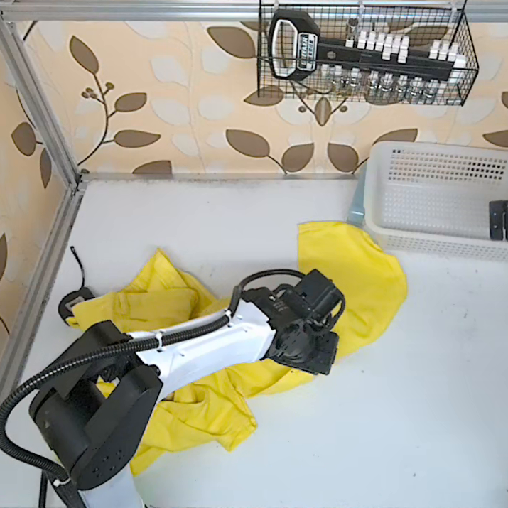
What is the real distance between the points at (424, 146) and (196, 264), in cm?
56.3
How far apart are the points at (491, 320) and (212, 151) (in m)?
0.701
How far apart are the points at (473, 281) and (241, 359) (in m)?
0.619
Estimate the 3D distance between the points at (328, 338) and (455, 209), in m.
0.543
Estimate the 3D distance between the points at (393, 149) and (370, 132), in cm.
6.5
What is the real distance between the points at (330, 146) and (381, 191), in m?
0.157
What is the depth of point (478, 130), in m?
1.164
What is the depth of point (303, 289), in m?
0.707
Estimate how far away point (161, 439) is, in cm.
80.4
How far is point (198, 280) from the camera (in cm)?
104.4
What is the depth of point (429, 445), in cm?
84.8
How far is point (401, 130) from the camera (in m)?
1.168
